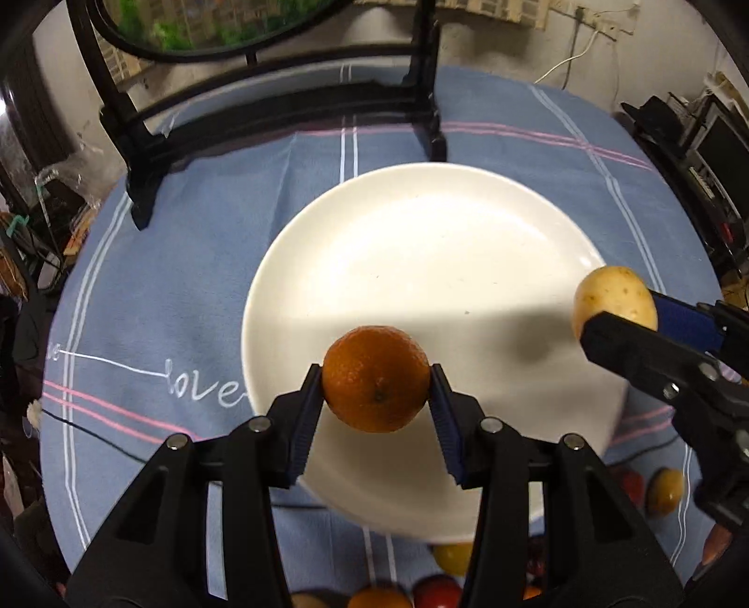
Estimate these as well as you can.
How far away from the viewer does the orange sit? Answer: 98 millimeters
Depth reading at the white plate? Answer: 205 millimeters
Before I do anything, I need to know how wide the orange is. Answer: 41 millimeters
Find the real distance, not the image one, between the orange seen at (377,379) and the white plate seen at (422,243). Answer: 131 millimeters
